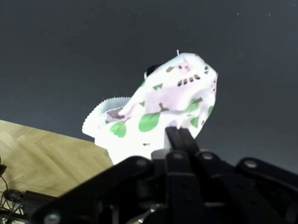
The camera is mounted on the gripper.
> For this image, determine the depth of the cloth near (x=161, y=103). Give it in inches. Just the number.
7.1
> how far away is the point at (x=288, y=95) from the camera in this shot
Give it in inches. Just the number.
19.6
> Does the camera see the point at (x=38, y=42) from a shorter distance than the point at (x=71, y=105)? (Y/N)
Y
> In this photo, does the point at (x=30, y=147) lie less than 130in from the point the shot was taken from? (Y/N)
Y
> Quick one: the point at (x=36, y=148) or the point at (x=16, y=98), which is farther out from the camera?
point at (x=36, y=148)
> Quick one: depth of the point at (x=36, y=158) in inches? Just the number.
71.0
